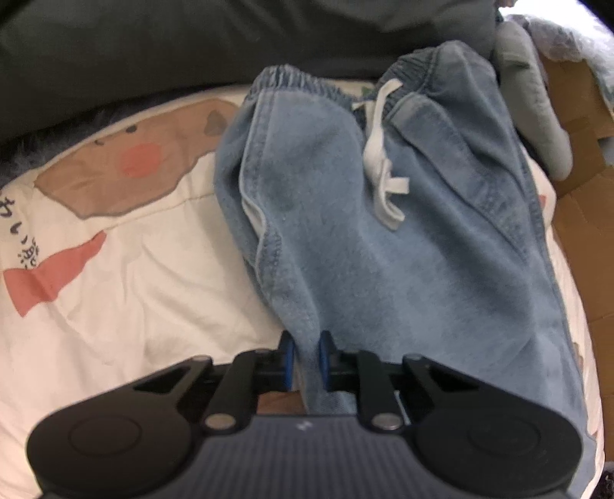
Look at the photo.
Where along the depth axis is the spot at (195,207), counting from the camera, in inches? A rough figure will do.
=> 7 in
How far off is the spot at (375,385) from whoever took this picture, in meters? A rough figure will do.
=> 0.07 m
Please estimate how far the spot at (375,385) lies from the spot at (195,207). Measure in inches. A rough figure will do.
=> 7 in
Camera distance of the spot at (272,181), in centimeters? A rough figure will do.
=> 15 cm
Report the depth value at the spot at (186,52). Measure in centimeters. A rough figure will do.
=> 17 cm
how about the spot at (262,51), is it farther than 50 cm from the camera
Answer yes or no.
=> no
